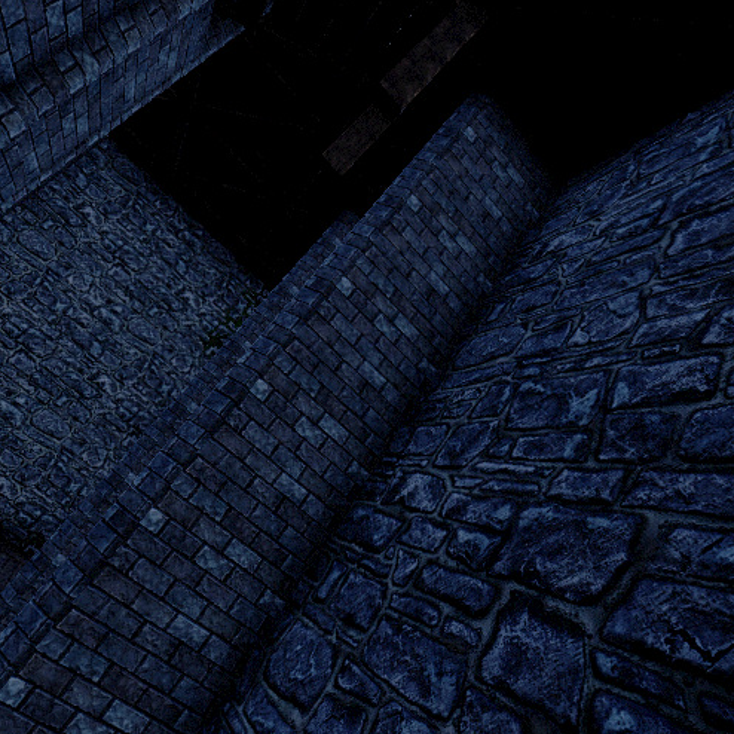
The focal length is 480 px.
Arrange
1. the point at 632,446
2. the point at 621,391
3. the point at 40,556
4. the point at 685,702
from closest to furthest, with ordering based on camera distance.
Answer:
the point at 685,702 < the point at 632,446 < the point at 621,391 < the point at 40,556

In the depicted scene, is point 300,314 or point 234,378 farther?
point 300,314

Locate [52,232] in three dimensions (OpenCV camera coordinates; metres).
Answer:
(-8.70, -3.71, 12.75)

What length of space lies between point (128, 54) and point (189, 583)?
17.0 feet

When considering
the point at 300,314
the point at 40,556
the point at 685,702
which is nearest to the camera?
the point at 685,702

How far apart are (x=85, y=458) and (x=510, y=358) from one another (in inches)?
479

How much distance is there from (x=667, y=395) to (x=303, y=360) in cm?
314

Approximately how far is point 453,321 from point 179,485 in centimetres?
366

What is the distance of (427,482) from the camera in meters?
4.24

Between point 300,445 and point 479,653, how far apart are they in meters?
2.59

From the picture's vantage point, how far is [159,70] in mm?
5908

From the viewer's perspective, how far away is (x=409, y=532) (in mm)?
3914

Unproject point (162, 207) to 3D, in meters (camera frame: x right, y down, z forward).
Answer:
(-6.27, -4.87, 14.29)

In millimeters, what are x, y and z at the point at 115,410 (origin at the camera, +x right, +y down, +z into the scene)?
(-7082, 1231, 12957)

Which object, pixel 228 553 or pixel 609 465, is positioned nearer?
pixel 609 465

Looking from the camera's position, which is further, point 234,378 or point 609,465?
point 234,378

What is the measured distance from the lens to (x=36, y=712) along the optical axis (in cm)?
346

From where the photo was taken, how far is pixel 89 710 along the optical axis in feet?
11.9

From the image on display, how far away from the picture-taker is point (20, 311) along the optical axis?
39.8 ft

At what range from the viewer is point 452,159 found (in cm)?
627

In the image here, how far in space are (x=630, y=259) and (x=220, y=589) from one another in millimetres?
4761

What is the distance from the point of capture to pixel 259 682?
154 inches

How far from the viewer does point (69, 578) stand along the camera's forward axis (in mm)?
3750
